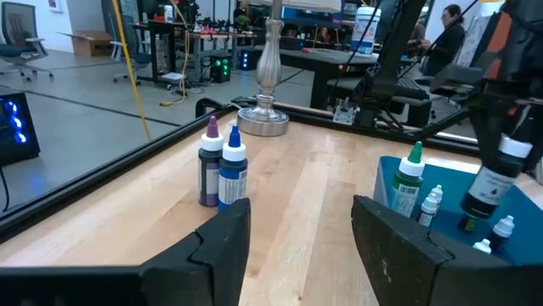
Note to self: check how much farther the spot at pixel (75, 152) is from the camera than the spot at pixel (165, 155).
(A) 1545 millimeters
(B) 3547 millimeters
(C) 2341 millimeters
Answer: A
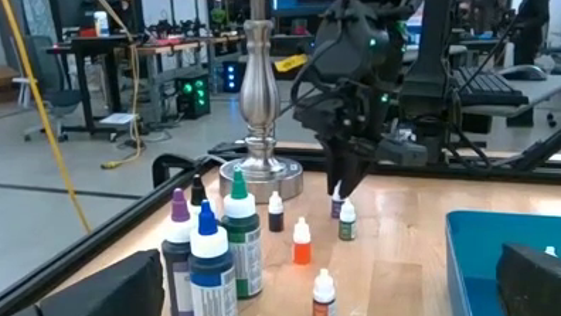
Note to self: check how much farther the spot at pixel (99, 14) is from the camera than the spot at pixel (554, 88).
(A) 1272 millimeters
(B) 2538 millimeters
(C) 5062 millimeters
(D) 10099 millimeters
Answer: B
